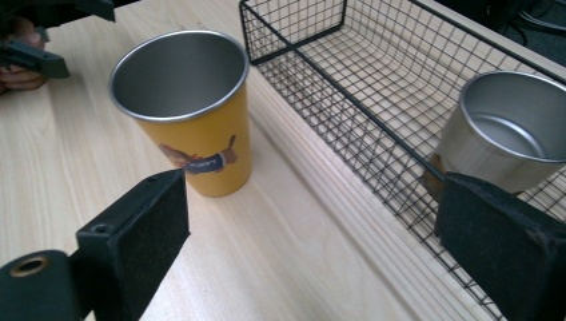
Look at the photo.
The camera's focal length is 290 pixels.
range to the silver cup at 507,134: 22.8 centimetres.
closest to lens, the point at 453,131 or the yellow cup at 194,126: The yellow cup at 194,126.
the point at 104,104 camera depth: 32.7 centimetres.
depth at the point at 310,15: 41.5 centimetres.
